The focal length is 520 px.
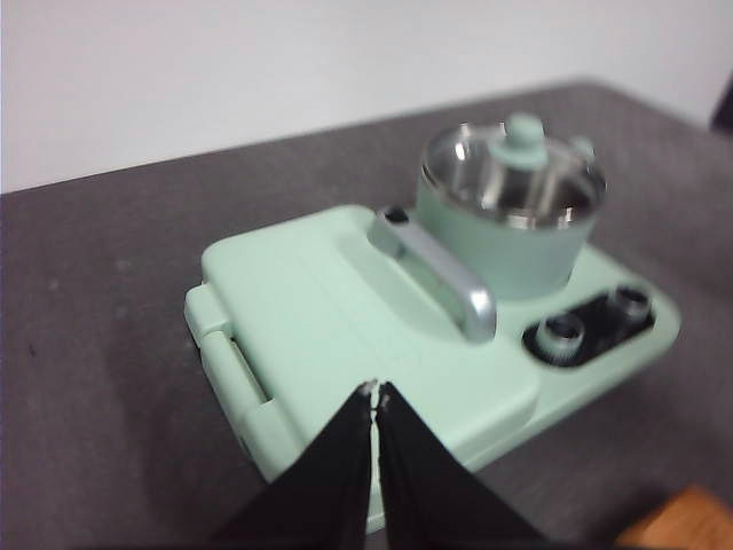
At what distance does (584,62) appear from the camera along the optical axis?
1.041 meters

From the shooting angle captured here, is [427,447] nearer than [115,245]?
Yes

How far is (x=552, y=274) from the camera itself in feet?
1.442

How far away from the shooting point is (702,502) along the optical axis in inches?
13.44

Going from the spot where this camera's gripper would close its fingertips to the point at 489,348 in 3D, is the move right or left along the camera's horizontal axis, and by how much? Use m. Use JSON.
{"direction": "right", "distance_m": 0.080}

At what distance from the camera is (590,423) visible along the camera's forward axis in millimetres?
430

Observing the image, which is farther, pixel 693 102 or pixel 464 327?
pixel 693 102

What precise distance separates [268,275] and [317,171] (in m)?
0.328

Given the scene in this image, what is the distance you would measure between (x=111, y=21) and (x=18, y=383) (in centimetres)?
40.4

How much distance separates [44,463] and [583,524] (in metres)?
0.387

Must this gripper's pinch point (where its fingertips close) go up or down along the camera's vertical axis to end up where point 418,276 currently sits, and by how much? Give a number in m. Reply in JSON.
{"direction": "up", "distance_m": 0.029}

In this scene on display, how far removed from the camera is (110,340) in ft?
1.531

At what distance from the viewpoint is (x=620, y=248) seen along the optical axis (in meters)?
0.616

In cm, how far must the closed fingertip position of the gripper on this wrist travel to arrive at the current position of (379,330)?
25.4

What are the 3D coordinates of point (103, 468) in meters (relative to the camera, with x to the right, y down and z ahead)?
(-0.196, 0.139, 0.377)

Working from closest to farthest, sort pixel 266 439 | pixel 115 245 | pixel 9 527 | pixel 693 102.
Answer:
pixel 266 439 → pixel 9 527 → pixel 115 245 → pixel 693 102

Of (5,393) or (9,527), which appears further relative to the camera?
(5,393)

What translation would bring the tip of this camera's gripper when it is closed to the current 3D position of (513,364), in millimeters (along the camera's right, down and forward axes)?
(95, 32, 237)

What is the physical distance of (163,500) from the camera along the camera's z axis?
1.190ft

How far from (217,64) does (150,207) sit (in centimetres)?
20.7

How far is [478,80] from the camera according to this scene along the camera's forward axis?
92.1 centimetres

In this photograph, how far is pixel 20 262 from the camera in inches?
21.11

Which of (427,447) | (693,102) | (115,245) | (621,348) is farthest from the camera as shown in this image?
(693,102)

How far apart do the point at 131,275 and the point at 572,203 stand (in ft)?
1.433

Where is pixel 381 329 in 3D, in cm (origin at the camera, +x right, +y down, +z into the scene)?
(0.5, 3.9, 37.8)

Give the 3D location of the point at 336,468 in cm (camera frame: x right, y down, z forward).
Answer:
(-0.6, 3.1, 8.3)

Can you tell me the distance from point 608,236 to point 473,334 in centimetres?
35.8
